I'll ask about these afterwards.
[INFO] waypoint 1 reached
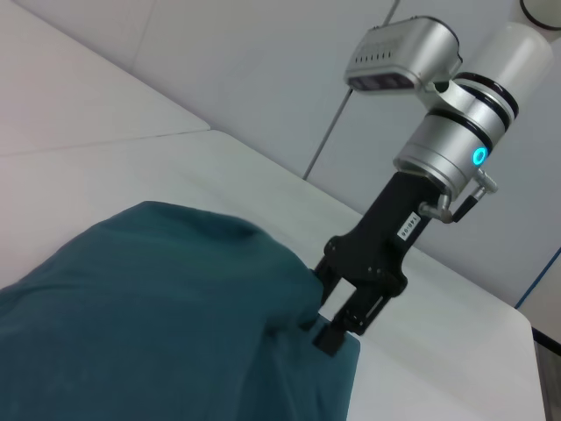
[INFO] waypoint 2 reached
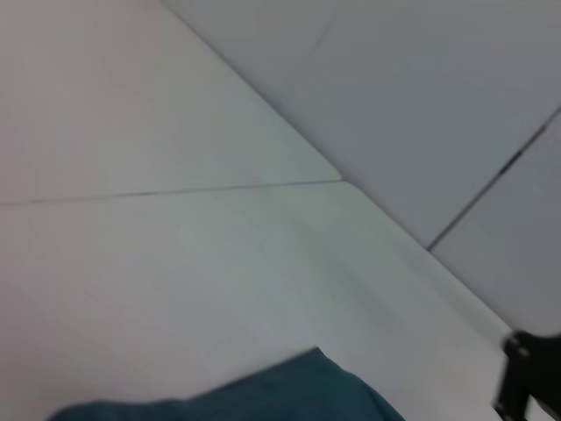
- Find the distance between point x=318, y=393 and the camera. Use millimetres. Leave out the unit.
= 434
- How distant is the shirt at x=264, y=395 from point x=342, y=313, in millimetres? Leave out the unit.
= 178
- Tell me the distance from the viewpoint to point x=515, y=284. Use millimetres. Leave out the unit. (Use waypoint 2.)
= 789
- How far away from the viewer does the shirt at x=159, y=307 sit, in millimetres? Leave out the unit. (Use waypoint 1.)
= 407
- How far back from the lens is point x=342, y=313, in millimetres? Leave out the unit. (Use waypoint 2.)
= 555
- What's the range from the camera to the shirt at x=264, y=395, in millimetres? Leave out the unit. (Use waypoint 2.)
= 399
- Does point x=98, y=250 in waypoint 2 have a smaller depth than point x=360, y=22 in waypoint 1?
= Yes.
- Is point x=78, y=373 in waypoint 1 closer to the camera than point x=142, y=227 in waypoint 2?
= Yes.
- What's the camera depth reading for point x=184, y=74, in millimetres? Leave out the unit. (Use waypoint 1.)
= 941
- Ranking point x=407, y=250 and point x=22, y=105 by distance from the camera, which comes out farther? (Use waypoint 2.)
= point x=407, y=250
